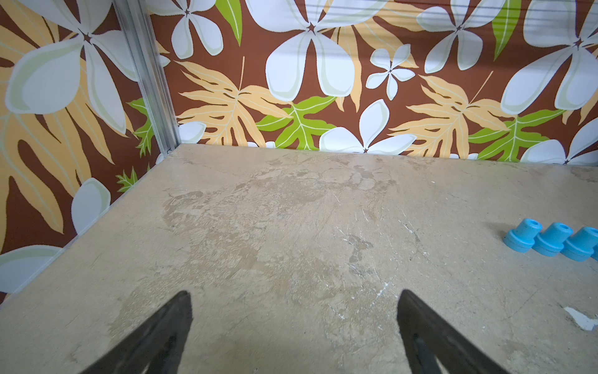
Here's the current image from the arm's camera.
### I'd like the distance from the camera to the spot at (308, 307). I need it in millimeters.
approx. 206 mm

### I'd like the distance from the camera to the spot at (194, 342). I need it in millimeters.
approx. 178 mm

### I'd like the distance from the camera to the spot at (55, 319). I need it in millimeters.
approx. 187 mm

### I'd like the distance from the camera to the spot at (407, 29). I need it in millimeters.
approx. 388 mm

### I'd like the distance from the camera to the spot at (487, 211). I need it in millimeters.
approx. 334 mm

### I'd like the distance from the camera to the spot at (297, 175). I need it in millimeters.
approx. 392 mm

